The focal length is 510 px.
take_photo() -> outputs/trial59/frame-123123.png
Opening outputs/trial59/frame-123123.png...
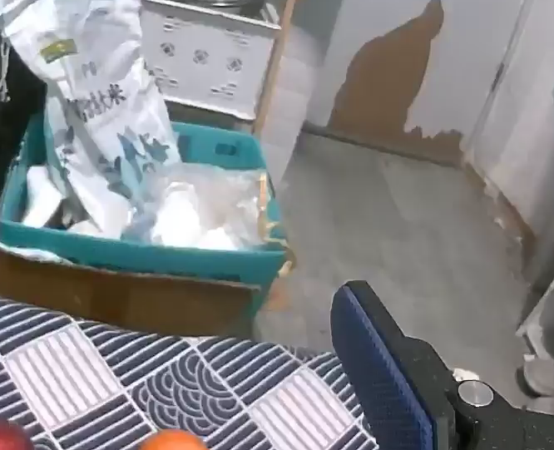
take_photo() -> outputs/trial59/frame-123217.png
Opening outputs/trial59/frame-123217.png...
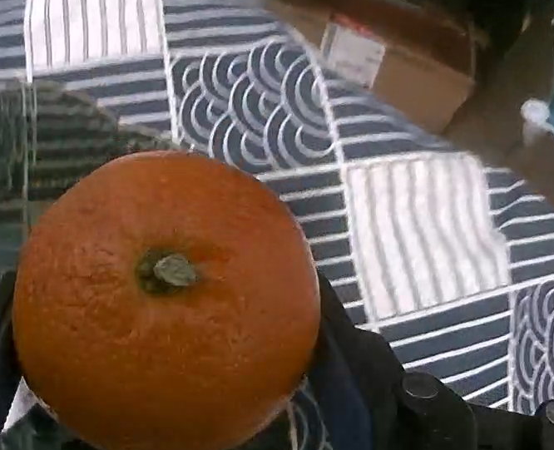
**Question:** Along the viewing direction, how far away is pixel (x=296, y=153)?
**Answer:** Roughly 0.232 m from the viewpoint.

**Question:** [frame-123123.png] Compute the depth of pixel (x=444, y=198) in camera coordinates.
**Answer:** The camera is 1.724 m from pixel (x=444, y=198).

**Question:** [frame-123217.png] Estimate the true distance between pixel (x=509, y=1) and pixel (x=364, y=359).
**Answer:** Roughly 0.609 m in a straight line.

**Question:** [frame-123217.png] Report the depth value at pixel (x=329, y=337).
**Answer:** 0.095 m, roughly.

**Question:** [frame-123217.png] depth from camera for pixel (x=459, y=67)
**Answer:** Maybe 0.585 m.

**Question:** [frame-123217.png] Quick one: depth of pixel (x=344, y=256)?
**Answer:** The depth is 0.225 m.

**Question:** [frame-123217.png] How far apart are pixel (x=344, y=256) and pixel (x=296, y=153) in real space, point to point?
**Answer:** Approximately 0.051 m.

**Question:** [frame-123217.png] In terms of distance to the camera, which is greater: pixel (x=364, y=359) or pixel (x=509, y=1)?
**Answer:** Pixel (x=509, y=1), by depth.

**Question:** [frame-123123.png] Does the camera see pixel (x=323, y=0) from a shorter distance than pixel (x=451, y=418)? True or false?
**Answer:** False.

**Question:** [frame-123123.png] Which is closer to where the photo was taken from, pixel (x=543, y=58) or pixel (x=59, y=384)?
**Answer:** Pixel (x=59, y=384) is nearer.

